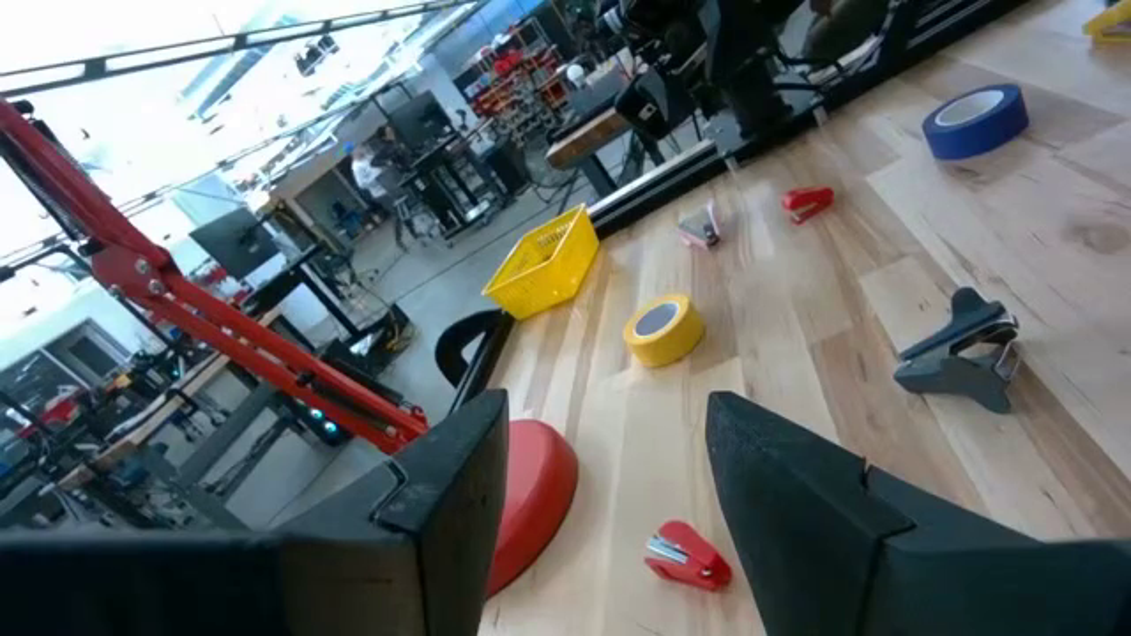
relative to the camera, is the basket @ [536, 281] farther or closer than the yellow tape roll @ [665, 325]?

farther

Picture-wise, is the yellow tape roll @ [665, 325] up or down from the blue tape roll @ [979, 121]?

down

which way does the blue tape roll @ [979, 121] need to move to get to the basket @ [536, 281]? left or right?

left

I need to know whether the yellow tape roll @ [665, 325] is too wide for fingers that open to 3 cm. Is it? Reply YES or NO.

YES

